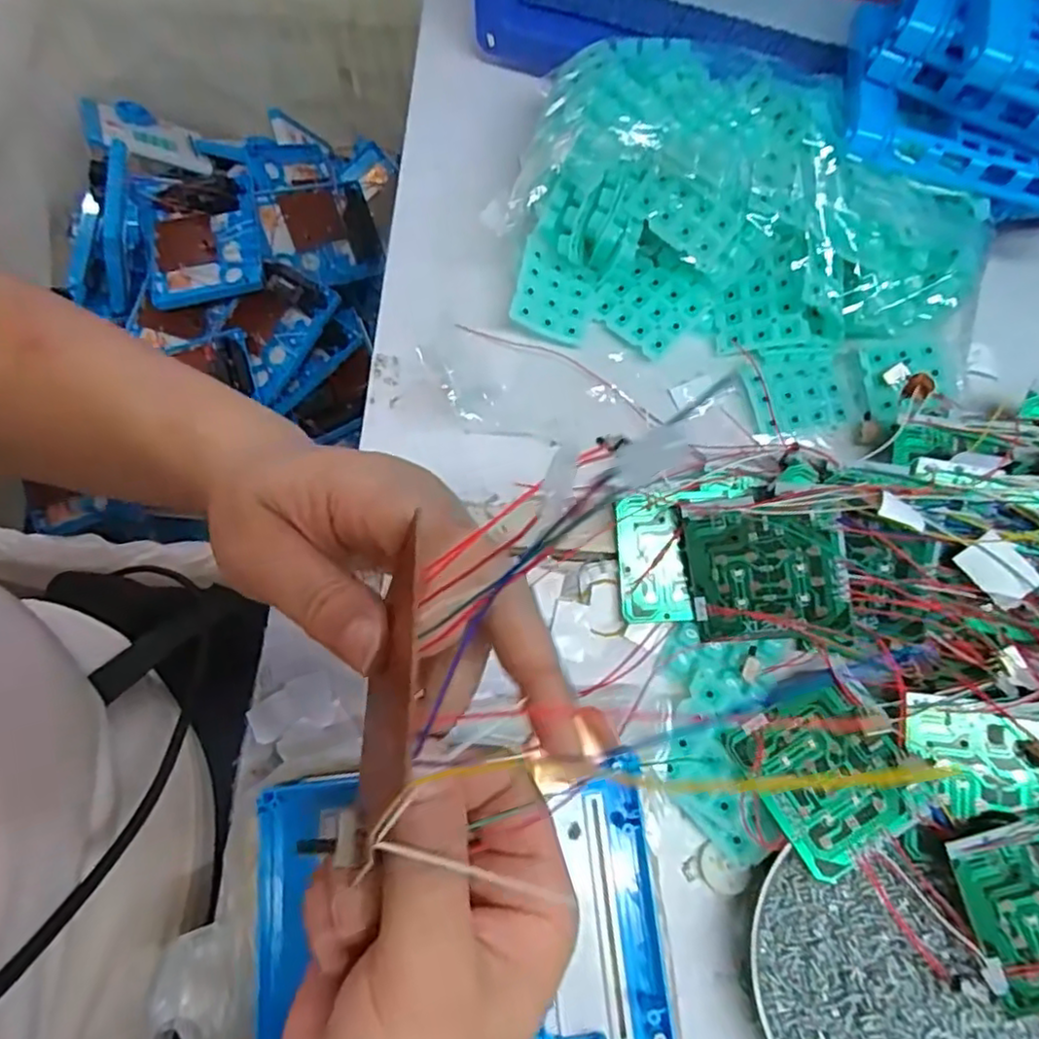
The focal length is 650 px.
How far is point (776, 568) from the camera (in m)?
0.321
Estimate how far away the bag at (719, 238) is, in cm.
37.3
